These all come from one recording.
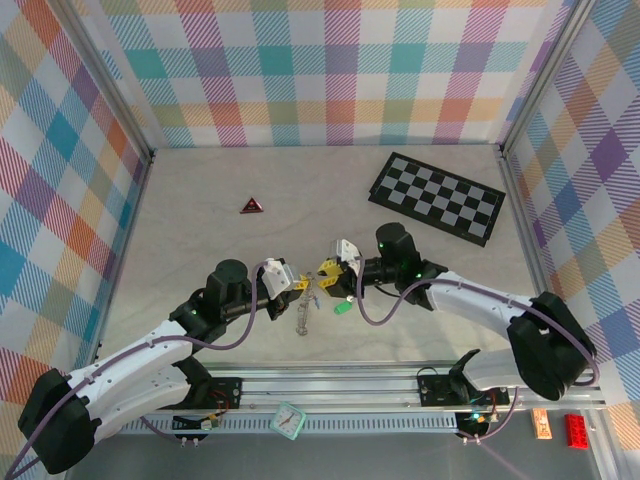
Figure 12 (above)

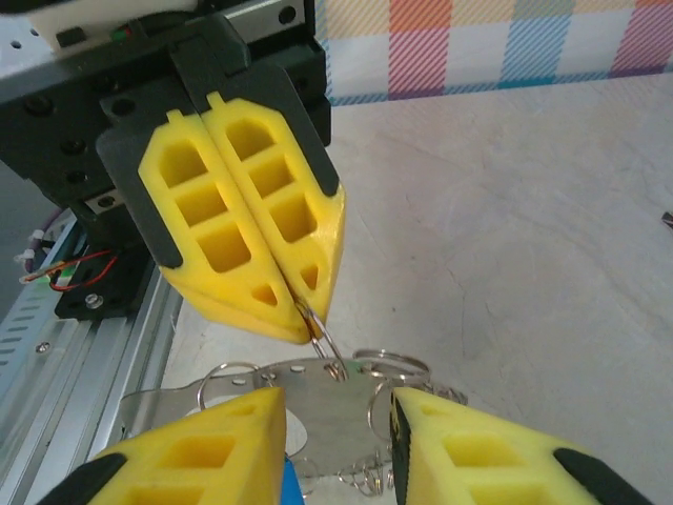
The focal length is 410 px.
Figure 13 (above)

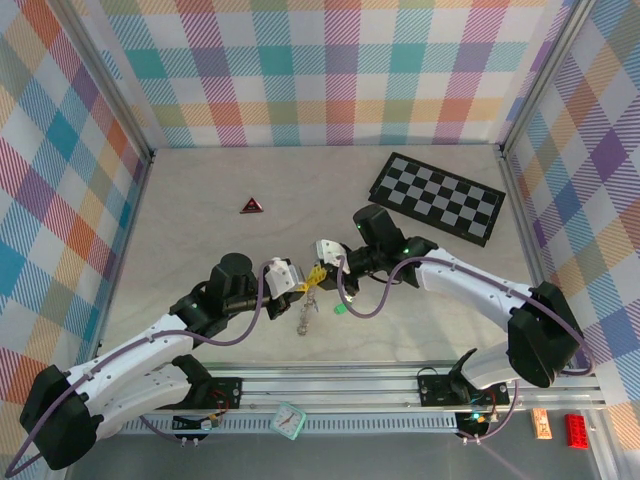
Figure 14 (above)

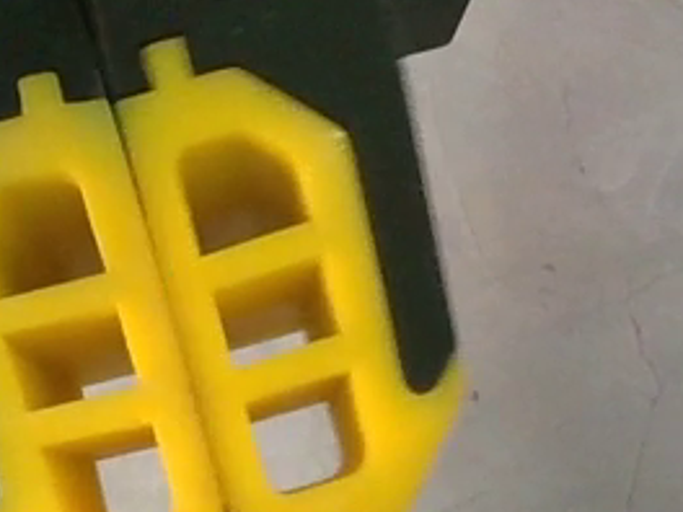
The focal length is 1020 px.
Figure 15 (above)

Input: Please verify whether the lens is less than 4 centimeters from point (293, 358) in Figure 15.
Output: No.
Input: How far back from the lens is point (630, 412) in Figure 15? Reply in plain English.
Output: It's about 32.8 centimeters away.
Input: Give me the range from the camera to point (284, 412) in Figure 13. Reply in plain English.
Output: That's 9.0 centimeters.
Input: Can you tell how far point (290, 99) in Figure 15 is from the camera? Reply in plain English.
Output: I'd say 9.3 centimeters.
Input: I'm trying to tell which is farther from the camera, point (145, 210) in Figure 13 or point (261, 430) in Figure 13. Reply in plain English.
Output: Point (145, 210) in Figure 13 sits farther back.
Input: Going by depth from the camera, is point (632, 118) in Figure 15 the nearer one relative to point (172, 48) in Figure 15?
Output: No.
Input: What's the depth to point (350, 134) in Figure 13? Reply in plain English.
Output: Roughly 53.4 centimeters.
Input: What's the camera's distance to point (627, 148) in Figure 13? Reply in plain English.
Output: The camera is 45.9 centimeters from point (627, 148) in Figure 13.
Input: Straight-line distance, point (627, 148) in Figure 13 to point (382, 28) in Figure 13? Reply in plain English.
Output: roughly 35.0 centimeters
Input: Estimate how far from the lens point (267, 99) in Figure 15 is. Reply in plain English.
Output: It's 9.2 centimeters away.
